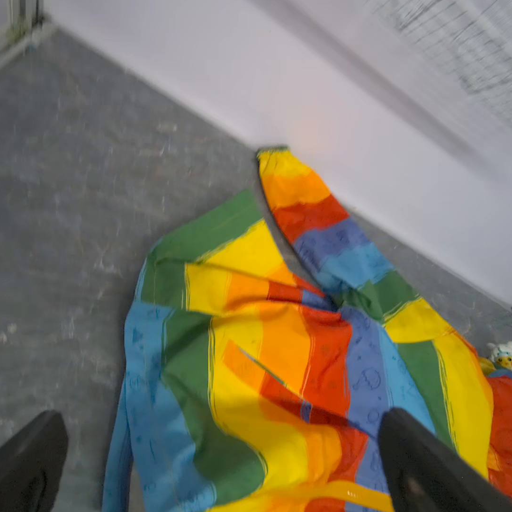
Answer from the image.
> How close are the fingertips to the fabric at (272, 364), distance-wise? Use mm.
Close to 275mm.
